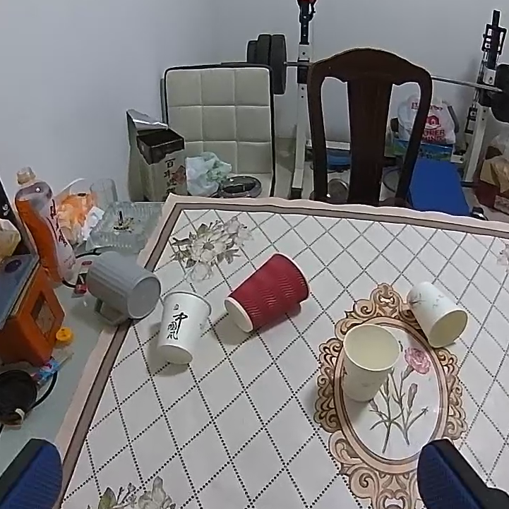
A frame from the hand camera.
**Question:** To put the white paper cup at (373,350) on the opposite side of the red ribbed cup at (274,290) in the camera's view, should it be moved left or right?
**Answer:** left

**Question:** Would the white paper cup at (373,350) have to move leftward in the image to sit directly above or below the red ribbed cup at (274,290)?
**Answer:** yes

